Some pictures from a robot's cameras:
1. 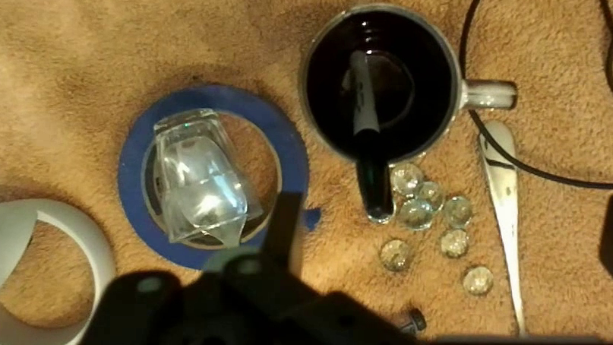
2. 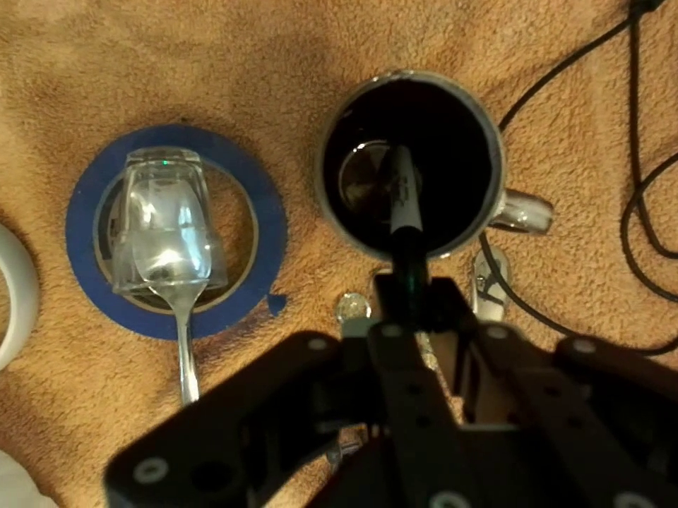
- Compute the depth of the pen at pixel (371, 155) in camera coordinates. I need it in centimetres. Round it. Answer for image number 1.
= 24
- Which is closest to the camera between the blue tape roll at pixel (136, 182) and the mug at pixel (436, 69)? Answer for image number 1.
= mug
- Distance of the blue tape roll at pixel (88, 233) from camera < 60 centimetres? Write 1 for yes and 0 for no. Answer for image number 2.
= 1
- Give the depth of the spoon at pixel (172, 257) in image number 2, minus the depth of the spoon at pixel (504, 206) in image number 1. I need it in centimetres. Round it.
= -10
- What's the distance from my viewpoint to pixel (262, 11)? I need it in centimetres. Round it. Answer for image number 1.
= 33
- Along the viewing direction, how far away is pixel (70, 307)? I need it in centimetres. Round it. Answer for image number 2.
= 27
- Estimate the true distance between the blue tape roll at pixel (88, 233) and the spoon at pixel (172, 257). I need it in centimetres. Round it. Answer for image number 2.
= 6
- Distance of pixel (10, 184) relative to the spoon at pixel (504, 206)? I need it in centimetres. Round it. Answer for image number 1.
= 30
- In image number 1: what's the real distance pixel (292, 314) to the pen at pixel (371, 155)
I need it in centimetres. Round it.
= 15
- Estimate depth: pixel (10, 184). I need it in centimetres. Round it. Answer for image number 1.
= 36
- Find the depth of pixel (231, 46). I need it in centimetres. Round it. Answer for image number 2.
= 27
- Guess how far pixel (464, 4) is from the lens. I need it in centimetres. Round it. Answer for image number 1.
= 32
